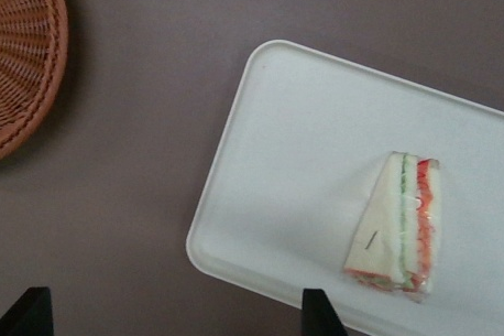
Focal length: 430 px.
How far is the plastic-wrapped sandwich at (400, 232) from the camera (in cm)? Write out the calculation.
Physical span ≈ 14.2 cm
Opposite edges: (384, 290), (422, 159)
Span in the image = √((422 - 384)² + (290 - 159)²) = 136 px
Depth = focal length · physical span / span in the image = 430 · 14.2 / 136 = 44.9 cm
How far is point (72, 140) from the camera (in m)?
0.49
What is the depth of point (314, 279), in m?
0.47
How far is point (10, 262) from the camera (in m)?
0.52
